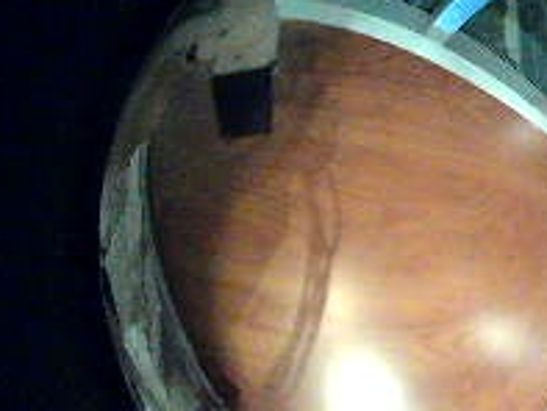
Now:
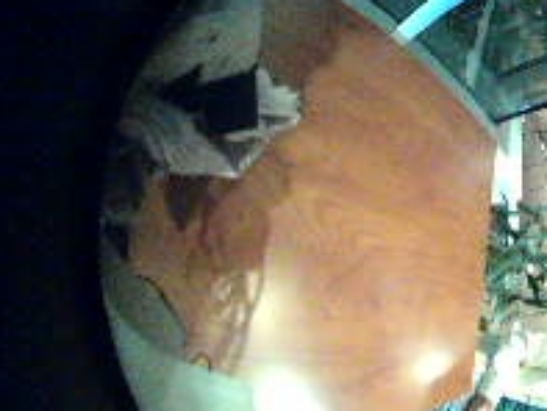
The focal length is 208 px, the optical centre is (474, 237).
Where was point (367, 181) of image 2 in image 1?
[491, 294]
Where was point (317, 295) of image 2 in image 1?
[468, 397]
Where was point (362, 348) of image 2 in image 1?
[497, 410]
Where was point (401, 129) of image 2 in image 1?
[508, 215]
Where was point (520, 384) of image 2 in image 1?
out of view
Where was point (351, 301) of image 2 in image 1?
[490, 388]
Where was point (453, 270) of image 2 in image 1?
out of view
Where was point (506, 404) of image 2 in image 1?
out of view
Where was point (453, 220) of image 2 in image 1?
out of view
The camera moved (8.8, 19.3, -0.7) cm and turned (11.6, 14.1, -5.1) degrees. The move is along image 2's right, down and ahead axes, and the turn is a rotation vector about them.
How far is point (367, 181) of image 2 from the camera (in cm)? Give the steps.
Match in image 1: (491, 294)
Lens distortion: too large to triangulate
Depth: about 24.5 cm
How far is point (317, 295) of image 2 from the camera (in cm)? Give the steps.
Match in image 1: (468, 397)
Lens distortion: too large to triangulate
Depth: about 18.8 cm
